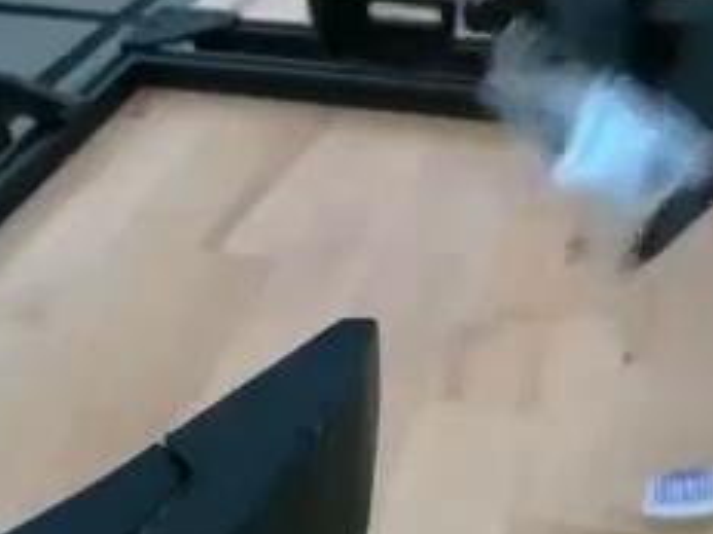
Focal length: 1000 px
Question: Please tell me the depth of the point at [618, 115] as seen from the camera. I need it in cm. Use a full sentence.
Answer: Along the camera's viewing axis, the point at [618, 115] is 13.7 centimetres out.

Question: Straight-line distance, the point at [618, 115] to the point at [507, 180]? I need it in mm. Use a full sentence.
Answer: Measured point to point, the point at [618, 115] and the point at [507, 180] are 413 millimetres apart.

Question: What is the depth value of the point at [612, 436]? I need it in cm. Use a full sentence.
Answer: From the viewpoint of this photo, the point at [612, 436] is 40.1 centimetres away.

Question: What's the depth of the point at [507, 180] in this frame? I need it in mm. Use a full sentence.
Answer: Along the camera's viewing axis, the point at [507, 180] is 547 millimetres out.

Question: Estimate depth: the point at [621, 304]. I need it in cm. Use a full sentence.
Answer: From the lens, the point at [621, 304] is about 46.2 centimetres away.

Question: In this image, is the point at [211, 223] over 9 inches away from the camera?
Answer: Yes.

